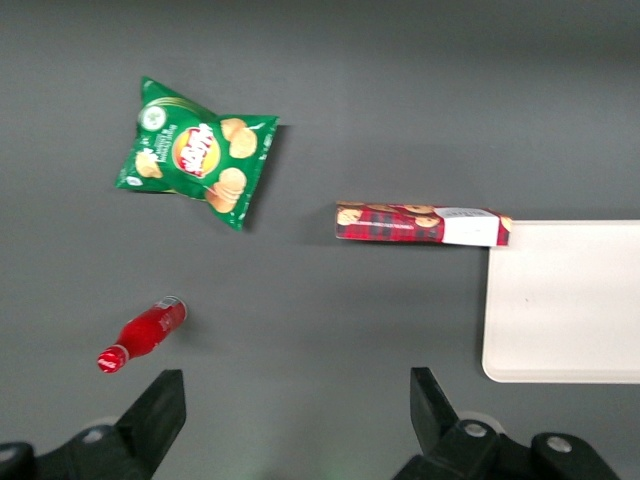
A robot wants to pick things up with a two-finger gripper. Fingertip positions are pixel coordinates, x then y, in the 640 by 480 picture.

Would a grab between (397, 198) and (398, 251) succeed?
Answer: Yes

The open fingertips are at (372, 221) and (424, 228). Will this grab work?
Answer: No

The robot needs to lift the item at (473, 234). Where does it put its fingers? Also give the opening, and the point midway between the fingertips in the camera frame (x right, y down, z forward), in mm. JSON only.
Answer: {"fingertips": [[419, 201], [419, 251]], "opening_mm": 70, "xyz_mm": [135, -25, 541]}

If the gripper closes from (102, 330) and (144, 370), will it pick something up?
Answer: Yes

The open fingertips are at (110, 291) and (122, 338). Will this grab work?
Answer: No

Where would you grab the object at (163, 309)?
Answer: [[111, 334], [137, 365]]

